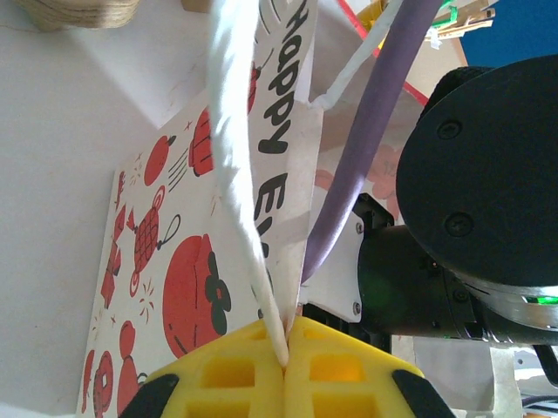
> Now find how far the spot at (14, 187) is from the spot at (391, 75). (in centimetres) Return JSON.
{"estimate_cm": 29}
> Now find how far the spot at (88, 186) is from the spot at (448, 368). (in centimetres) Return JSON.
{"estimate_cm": 52}
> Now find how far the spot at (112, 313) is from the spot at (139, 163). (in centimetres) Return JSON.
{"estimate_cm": 11}
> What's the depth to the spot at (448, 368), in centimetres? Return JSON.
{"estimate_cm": 49}
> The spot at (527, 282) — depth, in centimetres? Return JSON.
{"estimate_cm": 7}
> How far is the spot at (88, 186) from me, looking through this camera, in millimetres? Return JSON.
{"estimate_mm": 301}
